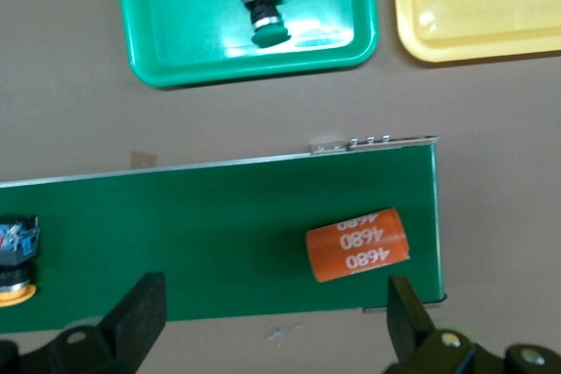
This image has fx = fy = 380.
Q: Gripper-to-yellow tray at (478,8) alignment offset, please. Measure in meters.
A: right: 0.189 m / up: 0.175 m
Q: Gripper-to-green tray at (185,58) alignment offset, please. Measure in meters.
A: left: 0.114 m / up: 0.127 m
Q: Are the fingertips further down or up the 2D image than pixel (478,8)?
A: down
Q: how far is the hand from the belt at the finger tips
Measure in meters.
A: roughly 0.217 m
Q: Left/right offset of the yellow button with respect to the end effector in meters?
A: left: 0.254 m
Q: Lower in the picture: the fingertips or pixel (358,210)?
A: the fingertips
